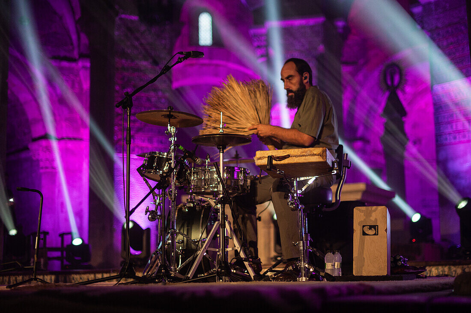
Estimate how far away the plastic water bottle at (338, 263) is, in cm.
365.0
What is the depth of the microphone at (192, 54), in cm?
350.6
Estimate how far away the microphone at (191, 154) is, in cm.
383.6
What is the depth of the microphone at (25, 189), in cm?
388.7
